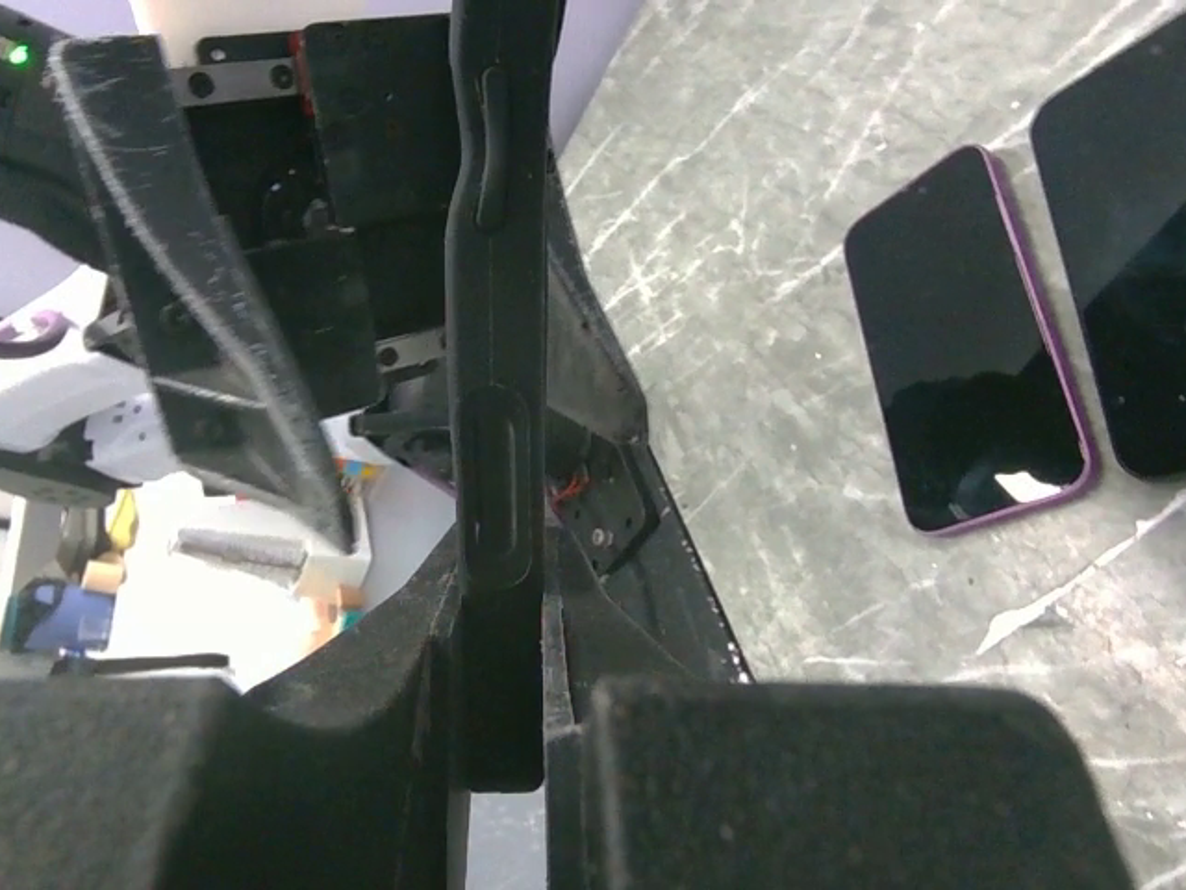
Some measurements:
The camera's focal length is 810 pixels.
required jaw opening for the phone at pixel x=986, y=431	6.9 centimeters
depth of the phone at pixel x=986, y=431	29.1 centimeters
